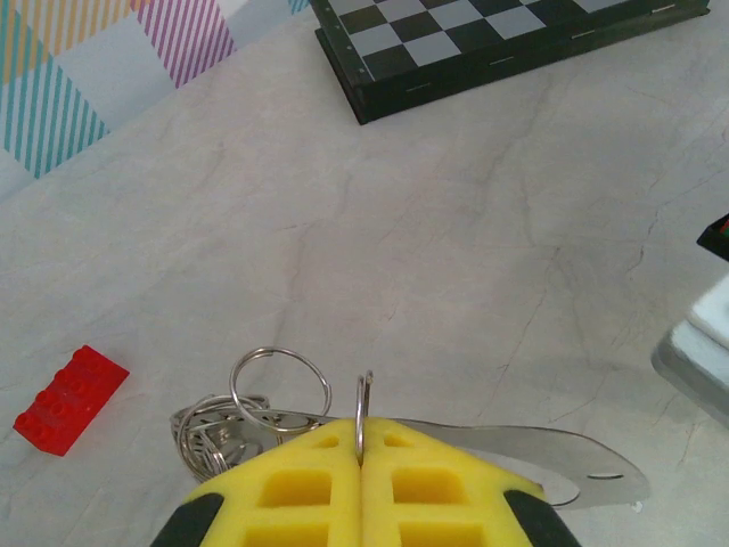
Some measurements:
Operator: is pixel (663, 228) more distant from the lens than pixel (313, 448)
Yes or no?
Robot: yes
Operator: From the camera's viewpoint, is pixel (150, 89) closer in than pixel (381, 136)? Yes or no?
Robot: no
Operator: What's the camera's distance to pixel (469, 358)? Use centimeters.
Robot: 28.2 cm
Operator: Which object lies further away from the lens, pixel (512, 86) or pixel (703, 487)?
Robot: pixel (512, 86)
